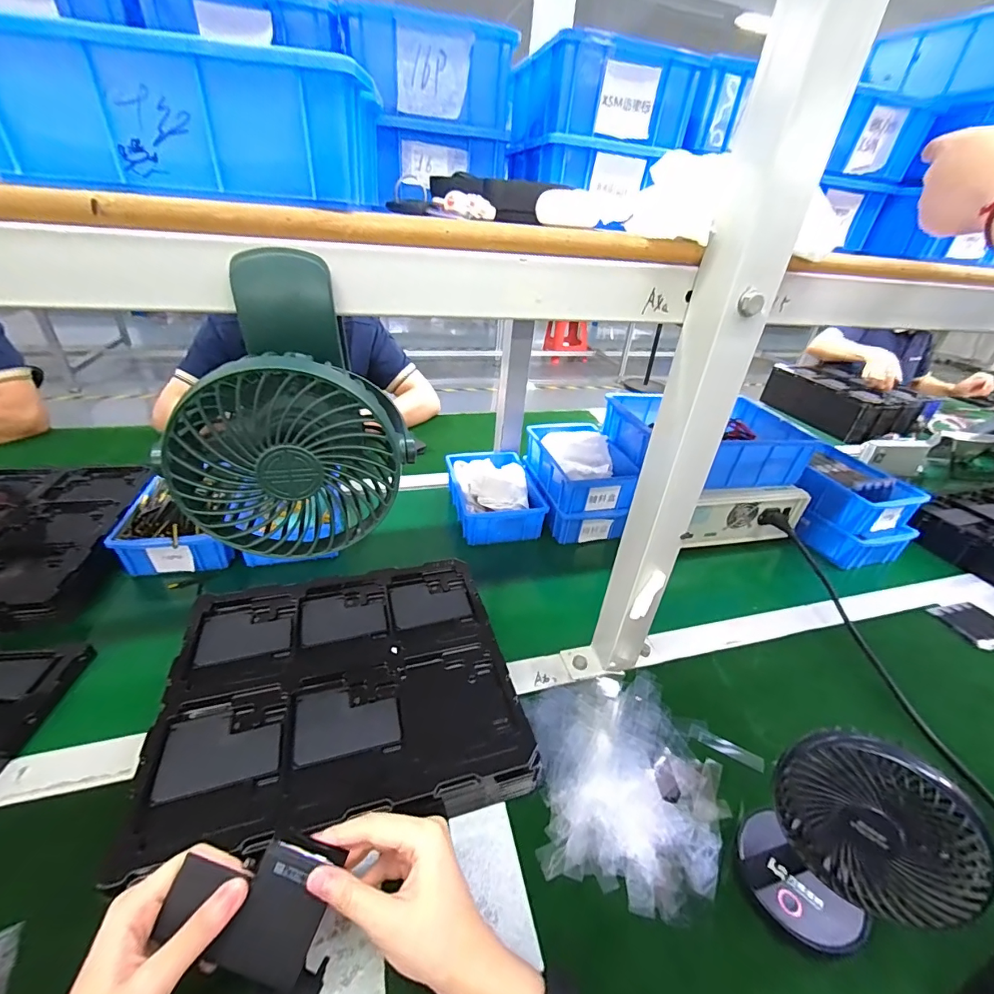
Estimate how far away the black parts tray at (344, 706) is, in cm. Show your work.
Edges: (102, 870), (538, 771)
Actual size ~ 46.5 cm
Size in the image = sqrt((538 - 102)**2 + (870 - 771)**2) = 447 px
Focal length ~ 450 px
Depth = focal length * actual size / size in the image = 450 * 46.5 / 447 = 46.8 cm
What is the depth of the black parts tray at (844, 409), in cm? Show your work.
Edges: (765, 384), (914, 427)
Actual size ~ 48.3 cm
Size in the image = sqrt((914 - 765)**2 + (427 - 384)**2) = 155 px
Depth = focal length * actual size / size in the image = 450 * 48.3 / 155 = 140.2 cm
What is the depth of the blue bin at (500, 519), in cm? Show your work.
Edges: (452, 503), (546, 503)
Actual size ~ 16.4 cm
Size in the image = 546 - 452 = 94 px
Depth = focal length * actual size / size in the image = 450 * 16.4 / 94 = 78.5 cm
